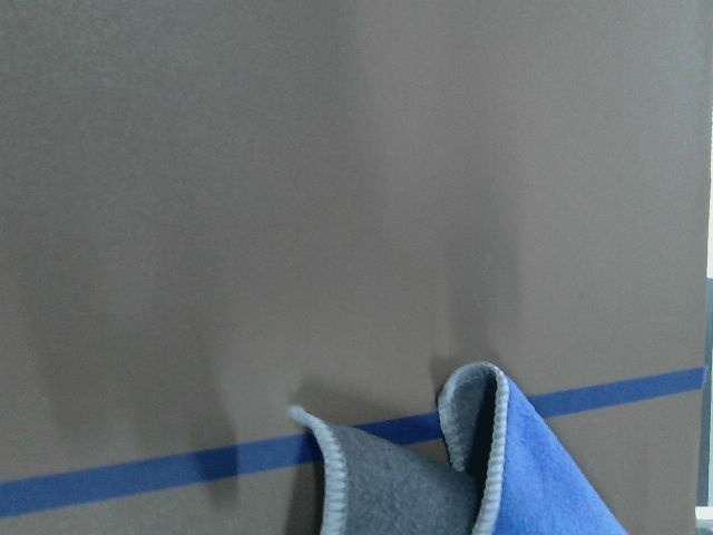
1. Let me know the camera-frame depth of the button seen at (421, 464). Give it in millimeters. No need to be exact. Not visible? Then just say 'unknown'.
unknown
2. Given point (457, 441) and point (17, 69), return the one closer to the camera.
point (17, 69)
